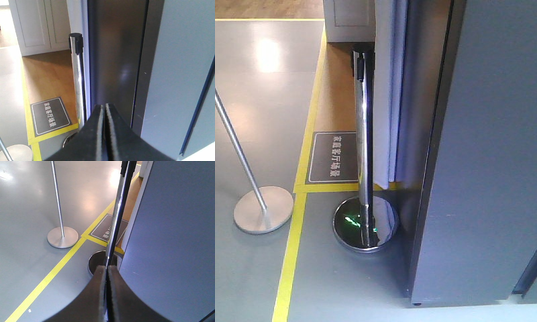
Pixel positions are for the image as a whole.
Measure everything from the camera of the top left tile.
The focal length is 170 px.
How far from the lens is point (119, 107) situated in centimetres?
91.3

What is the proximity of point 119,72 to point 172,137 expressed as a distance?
493 millimetres

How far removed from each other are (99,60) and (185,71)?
523 millimetres

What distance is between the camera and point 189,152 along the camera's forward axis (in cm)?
109.1

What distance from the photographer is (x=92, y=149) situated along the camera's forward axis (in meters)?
0.065

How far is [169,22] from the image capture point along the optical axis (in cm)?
56.9

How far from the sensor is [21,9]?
7.512 feet

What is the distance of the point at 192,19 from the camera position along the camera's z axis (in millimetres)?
605

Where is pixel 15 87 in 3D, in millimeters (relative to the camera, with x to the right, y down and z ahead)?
(-1004, 169, 1917)

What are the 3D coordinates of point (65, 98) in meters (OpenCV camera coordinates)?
(-0.397, 0.269, 1.731)

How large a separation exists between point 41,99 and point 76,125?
0.565 metres

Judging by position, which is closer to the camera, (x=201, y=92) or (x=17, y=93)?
(x=201, y=92)

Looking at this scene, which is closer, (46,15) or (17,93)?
(17,93)

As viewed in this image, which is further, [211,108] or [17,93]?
[17,93]

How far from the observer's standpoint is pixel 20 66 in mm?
2364

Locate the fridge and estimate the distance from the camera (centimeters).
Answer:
[114,60], 87.9 centimeters

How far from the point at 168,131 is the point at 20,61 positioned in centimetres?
229.6

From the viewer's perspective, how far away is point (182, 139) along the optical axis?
1006 millimetres
